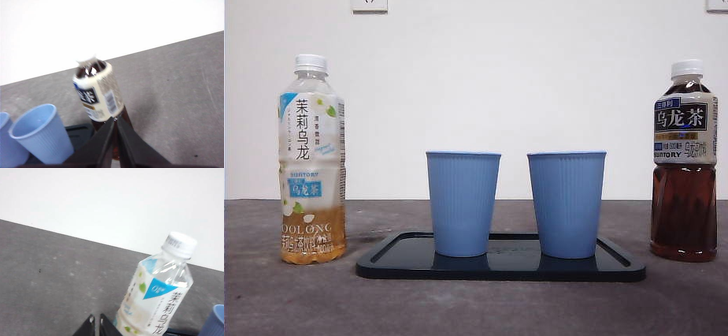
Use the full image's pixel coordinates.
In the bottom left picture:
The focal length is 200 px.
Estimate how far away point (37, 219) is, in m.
0.694
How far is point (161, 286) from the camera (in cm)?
20.6
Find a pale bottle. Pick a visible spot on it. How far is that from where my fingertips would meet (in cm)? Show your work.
Where the fingertips would meet: at (99, 320), depth ≈ 12.3 cm
Pale bottle: at (153, 302), depth ≈ 21.5 cm
Ahead = object depth - fingertip depth = 21.5 - 12.3 = 9.2 cm
Right of the fingertips ≈ 5.9 cm
Down from the fingertips ≈ 0.3 cm
Distance = sqrt(ahead^2 + right^2 + down^2) = sqrt(9.2^2 + 5.9^2 + 0.3^2) = 10.9 cm
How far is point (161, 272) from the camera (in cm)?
21.2
